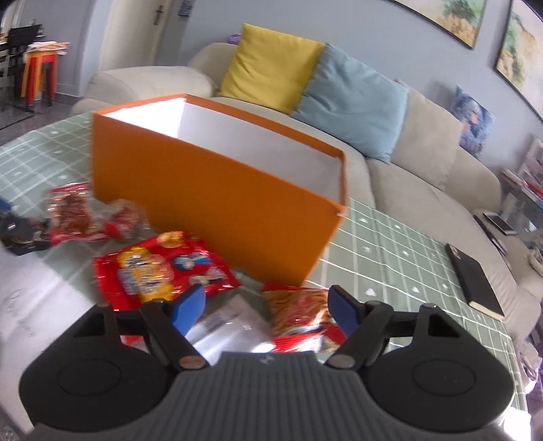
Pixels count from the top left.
> Locate a black notebook and estimate the distance from the camera (centimetres). Don't guess: give "unknown" if it isn't shown.
(473, 280), 41.9 centimeters
> Please estimate how far point (141, 173) lies from point (252, 93).
92.1 centimeters
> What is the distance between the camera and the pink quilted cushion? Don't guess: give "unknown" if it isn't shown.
unknown
> Find the depth of the light-blue cushion. Don't guess: give "unknown" if it isn't shown.
88.3 centimeters
